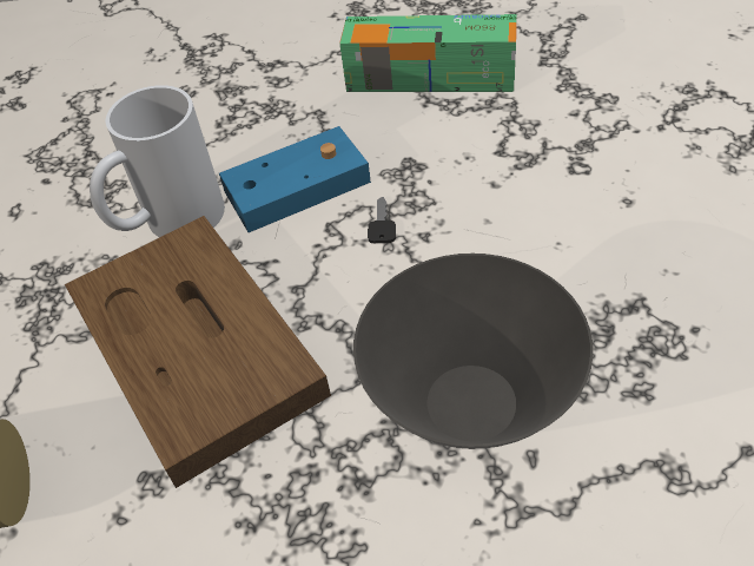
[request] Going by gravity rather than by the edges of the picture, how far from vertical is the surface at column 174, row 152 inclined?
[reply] 0°
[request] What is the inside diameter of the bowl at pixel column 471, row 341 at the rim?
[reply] 5.5in
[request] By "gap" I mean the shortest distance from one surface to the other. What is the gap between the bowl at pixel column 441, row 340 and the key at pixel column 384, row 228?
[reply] 4.5in
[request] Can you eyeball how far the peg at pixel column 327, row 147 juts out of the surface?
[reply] 0.3in
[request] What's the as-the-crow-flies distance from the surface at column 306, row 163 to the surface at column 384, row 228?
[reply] 3.6in
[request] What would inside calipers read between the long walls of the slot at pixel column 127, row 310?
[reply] 1.0in
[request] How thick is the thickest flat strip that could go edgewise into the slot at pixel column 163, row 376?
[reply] 0.3in
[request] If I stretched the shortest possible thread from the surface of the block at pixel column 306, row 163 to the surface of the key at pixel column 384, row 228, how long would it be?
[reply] 0.9in
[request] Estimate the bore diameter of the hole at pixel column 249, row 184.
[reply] 0.4in
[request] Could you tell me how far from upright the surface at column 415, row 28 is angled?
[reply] 90°
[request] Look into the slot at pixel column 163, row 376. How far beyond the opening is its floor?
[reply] 0.2in
